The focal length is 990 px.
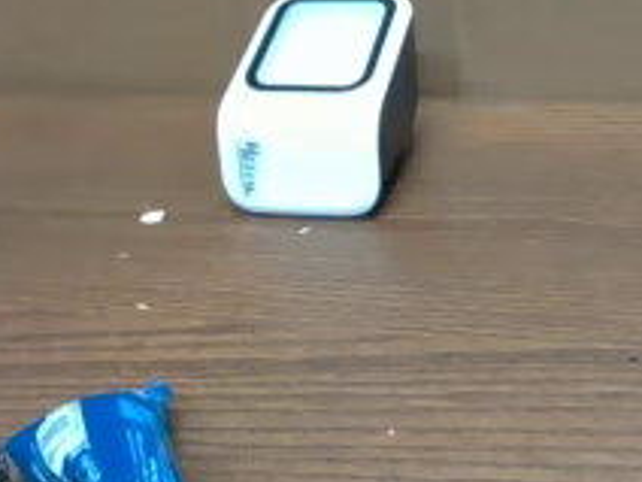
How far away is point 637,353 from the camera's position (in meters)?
0.401

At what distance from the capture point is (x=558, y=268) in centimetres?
46.3

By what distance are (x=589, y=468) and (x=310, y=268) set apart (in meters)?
0.190

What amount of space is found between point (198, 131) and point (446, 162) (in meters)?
0.181

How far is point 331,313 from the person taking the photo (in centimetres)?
46.2

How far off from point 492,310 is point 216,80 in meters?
0.350

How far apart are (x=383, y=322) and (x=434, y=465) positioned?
0.304 feet

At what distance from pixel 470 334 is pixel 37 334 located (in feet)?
0.660

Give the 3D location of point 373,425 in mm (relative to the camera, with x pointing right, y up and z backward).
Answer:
(22, -71, -392)

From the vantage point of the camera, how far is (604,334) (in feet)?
1.359

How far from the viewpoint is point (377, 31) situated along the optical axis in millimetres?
546

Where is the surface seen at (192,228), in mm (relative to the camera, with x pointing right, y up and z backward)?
(-67, 8, -551)

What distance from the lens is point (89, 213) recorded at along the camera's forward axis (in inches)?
22.98

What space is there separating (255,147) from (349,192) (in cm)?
5.5

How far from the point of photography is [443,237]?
1.645ft

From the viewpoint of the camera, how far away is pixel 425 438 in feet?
1.247

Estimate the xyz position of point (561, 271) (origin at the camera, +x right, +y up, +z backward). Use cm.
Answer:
(11.5, -1.5, -46.0)

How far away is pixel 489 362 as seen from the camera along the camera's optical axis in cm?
41.2
